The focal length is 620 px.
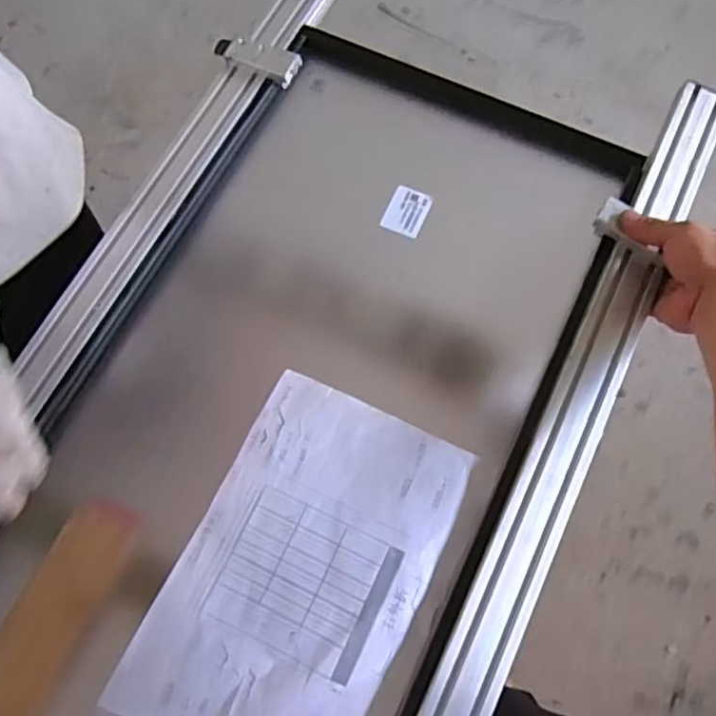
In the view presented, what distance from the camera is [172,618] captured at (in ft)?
1.685

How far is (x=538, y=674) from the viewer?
1245 millimetres

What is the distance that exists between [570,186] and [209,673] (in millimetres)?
548

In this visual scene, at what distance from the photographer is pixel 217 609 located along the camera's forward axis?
1.706 ft

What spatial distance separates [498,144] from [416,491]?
0.356 m

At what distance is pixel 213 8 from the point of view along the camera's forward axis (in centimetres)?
187.7

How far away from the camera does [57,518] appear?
570 millimetres

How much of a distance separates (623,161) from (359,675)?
0.538 metres

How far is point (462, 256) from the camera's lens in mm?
601

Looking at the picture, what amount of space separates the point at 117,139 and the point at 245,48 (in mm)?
1320

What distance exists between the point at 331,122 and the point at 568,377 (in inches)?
14.38

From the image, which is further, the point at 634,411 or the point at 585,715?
the point at 634,411

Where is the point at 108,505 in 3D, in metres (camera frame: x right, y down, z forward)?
(-0.219, 0.130, 0.577)

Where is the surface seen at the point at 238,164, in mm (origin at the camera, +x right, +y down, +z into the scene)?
(-123, -201, 648)

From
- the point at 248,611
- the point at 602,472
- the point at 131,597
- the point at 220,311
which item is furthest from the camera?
the point at 602,472

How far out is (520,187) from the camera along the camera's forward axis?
0.617m

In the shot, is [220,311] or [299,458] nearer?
[299,458]

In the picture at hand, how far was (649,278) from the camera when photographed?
552 mm

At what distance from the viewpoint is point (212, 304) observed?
2.140ft

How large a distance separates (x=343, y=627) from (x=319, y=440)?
0.496 ft

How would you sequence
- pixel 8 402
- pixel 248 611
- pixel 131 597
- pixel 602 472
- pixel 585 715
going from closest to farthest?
pixel 8 402 → pixel 248 611 → pixel 131 597 → pixel 585 715 → pixel 602 472

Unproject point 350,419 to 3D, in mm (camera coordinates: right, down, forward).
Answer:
(-6, 54, 555)

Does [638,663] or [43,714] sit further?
[638,663]
